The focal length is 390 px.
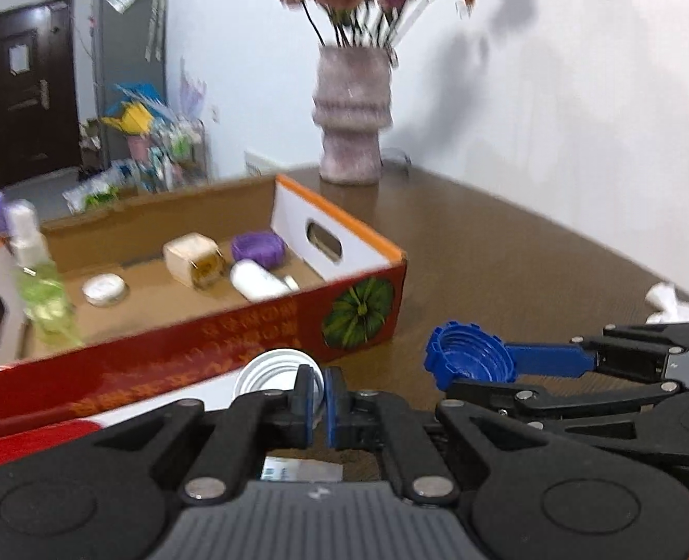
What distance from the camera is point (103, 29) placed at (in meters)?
1.97

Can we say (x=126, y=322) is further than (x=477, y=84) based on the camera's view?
No

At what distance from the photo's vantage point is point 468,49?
0.61m

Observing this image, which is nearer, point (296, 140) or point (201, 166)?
point (296, 140)

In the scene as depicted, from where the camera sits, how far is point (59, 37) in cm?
277.8

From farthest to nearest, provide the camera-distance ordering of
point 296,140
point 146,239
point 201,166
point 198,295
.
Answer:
point 201,166 > point 296,140 > point 146,239 > point 198,295

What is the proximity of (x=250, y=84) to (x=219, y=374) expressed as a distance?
1.47 m

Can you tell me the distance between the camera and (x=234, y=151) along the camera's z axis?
1.65 m

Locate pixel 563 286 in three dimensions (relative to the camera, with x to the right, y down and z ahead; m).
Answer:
(0.252, 0.007, 0.396)

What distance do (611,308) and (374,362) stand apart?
0.29 metres

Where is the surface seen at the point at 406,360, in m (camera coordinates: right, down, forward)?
(0.047, 0.060, 0.286)

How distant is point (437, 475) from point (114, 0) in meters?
3.22

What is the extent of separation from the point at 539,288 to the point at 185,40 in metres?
2.44

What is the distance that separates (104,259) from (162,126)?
1956 mm

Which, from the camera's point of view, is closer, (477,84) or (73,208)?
(477,84)

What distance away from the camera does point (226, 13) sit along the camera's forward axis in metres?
1.41

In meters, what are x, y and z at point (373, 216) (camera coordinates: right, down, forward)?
(0.041, -0.087, 0.533)

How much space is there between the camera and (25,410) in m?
0.16

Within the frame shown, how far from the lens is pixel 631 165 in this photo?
44.3cm

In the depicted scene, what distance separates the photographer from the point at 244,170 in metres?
1.61

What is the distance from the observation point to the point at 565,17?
43.4 centimetres

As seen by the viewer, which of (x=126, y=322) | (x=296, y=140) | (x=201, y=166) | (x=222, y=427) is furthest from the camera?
(x=201, y=166)

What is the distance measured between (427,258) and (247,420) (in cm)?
37.1
